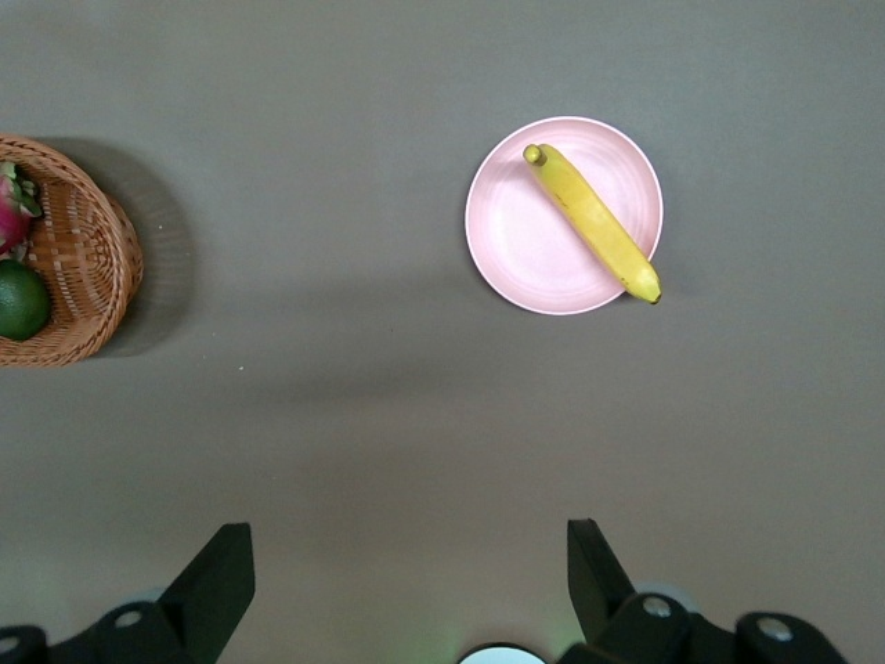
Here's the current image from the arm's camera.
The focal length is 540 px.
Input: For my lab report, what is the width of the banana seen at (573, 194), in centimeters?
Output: My estimate is 3.4 cm.
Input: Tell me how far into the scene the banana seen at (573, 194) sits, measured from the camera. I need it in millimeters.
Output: Looks like 500 mm.
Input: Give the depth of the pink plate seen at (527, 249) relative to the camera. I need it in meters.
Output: Roughly 0.564 m.
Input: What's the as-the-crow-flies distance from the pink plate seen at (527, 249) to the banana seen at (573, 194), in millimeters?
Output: approx 83 mm
